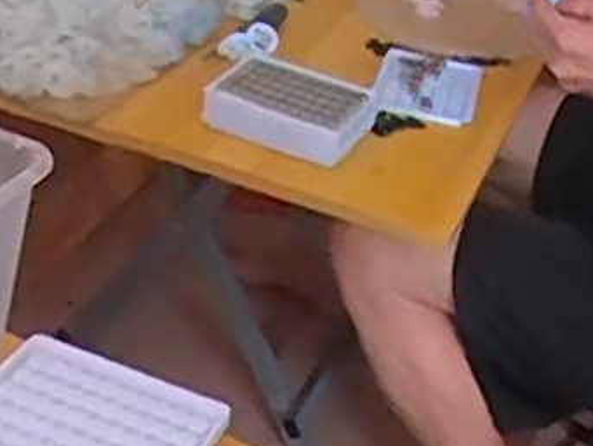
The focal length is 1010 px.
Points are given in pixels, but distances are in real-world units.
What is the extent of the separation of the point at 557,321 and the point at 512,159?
20.8 centimetres

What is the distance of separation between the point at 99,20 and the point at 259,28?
15.9 cm

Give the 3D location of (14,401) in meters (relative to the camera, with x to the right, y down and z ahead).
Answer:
(-0.158, 0.100, 0.559)

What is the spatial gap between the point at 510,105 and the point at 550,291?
0.191 metres

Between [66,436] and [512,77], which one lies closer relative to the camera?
[66,436]

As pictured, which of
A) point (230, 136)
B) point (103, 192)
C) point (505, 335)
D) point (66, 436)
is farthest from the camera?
point (103, 192)

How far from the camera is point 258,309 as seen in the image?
4.734ft

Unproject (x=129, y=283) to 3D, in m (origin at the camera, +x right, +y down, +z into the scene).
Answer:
(-0.219, 0.079, 1.320)

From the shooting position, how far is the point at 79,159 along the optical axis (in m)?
1.327

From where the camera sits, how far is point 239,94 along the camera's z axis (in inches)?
33.72

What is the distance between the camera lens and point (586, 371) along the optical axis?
94.0 cm

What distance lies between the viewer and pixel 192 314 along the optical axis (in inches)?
51.81

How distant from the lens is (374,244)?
92.5 centimetres

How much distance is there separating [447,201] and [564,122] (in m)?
0.218

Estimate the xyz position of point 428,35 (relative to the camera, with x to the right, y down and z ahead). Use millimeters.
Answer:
(144, -204, 1118)

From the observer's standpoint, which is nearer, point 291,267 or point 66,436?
point 66,436

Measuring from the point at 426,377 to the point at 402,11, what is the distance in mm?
413

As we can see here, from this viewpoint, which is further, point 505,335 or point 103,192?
point 103,192

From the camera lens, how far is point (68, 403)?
1.863 feet

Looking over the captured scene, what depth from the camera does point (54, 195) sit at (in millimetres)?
1319

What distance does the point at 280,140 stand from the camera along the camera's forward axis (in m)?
0.849

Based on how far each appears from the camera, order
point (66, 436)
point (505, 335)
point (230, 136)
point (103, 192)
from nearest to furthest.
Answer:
1. point (66, 436)
2. point (230, 136)
3. point (505, 335)
4. point (103, 192)

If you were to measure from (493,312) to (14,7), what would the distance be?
0.517 meters
